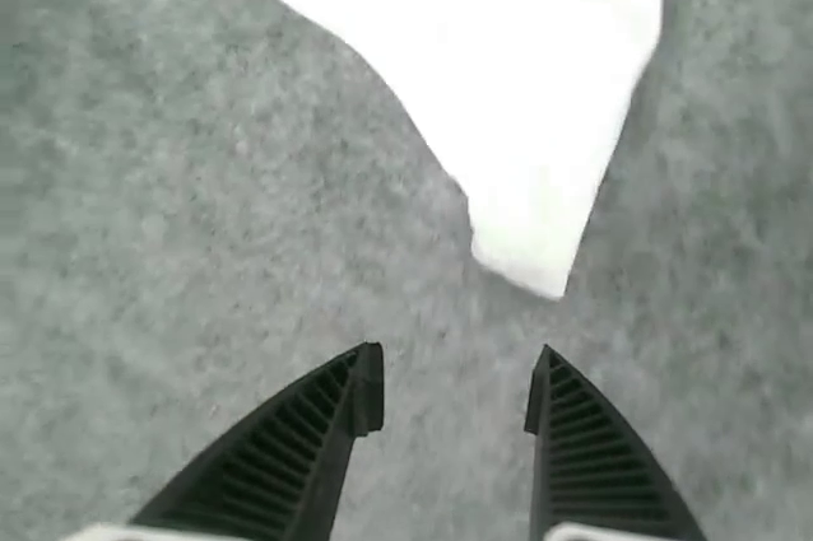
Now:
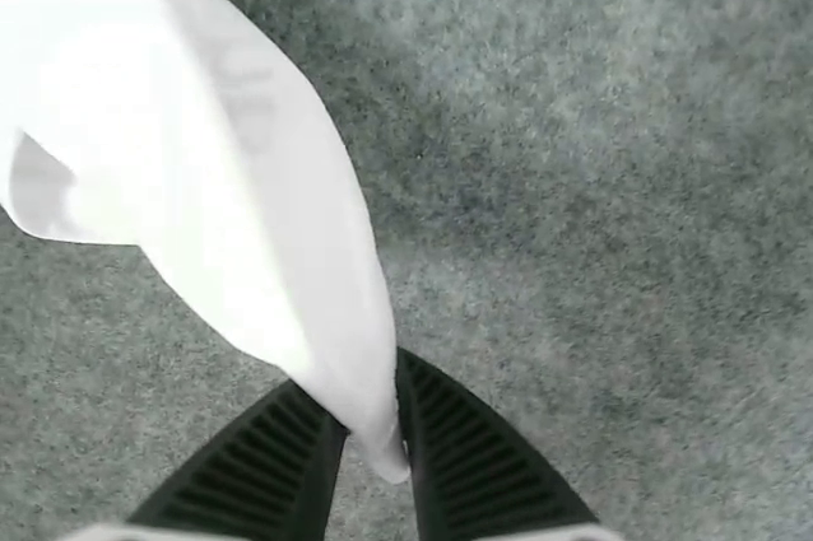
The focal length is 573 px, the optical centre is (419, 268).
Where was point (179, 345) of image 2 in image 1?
[442, 334]
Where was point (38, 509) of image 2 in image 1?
hidden
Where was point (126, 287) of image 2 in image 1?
[413, 265]
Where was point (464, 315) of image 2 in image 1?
[750, 371]
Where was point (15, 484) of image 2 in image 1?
[218, 426]
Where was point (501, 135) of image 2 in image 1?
out of view
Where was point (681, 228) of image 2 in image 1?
out of view
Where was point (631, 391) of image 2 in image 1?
out of view
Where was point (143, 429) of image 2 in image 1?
hidden
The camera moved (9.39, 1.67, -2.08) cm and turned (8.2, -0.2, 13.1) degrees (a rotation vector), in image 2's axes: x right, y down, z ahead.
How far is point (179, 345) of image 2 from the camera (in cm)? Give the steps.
Same point in image 1: (442, 334)
Lens distortion: small
Corrected for the turn = (442, 334) rotated by (-8.2, 0.2, -13.1) degrees = (469, 411)
Parallax in x = 469 - 179 = 290 px
Pixels from centre = 469 - 419 = 50 px
Depth = (focal length * move right - pixels from centre * move ahead) / parallax = (573 * 9.39 - 50 * (-2.08)) / 290 = (5380.47 - (-104)) / 290 = 5484.47 / 290 = 18.9 cm
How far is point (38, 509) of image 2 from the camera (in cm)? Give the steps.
Same point in image 1: hidden, so can't triangulate
Estimated depth ≈ 20.8 cm
